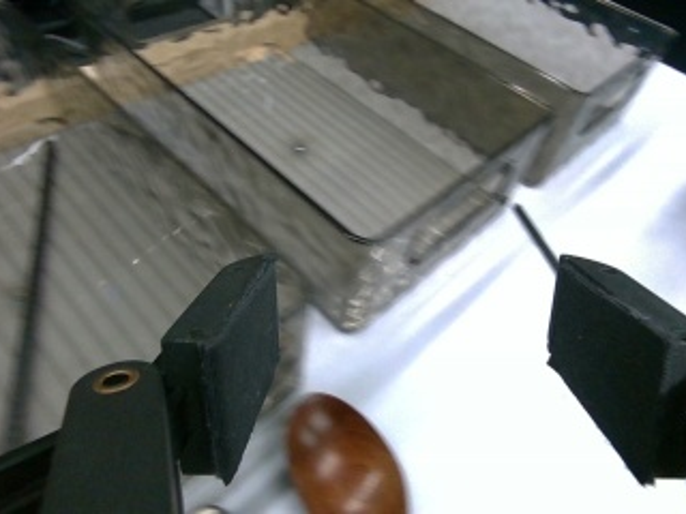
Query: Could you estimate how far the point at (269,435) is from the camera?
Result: about 8.3 inches
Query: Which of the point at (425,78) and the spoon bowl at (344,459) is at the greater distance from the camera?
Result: the point at (425,78)
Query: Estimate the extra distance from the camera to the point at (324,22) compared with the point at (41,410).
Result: about 5.8 inches
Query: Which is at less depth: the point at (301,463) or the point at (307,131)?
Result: the point at (301,463)
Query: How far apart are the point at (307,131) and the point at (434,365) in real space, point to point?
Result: about 7.6 inches
